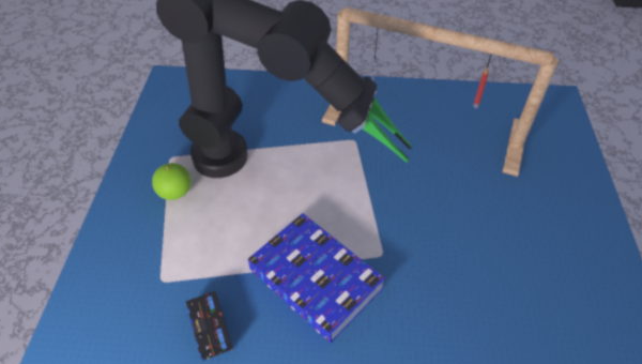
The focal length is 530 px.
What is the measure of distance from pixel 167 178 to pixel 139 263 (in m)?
0.16

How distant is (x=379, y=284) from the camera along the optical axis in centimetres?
87.0

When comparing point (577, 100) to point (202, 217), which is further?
point (577, 100)

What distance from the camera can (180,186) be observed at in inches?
38.68

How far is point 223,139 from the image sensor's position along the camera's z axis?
1.01 metres

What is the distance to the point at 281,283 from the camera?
871 millimetres

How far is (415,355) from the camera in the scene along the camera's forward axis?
83.1cm

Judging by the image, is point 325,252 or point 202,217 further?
point 202,217

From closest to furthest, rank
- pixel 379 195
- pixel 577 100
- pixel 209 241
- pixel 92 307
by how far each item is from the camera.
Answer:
1. pixel 92 307
2. pixel 209 241
3. pixel 379 195
4. pixel 577 100

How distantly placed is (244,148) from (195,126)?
130 millimetres

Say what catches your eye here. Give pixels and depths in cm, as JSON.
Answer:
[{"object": "book", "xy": [317, 275], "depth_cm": 88.0}, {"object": "box", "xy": [209, 325], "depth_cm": 82.4}]

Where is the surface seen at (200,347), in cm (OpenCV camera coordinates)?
(-18.1, 24.8, 80.3)

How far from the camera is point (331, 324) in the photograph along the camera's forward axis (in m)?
0.83

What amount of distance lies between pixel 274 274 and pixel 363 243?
0.18 metres

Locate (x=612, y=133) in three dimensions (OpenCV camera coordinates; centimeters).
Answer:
(129.0, -21.5, 231.9)

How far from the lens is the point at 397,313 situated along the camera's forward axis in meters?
0.88

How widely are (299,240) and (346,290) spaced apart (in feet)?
0.41

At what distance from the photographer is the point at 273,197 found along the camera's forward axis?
3.365ft
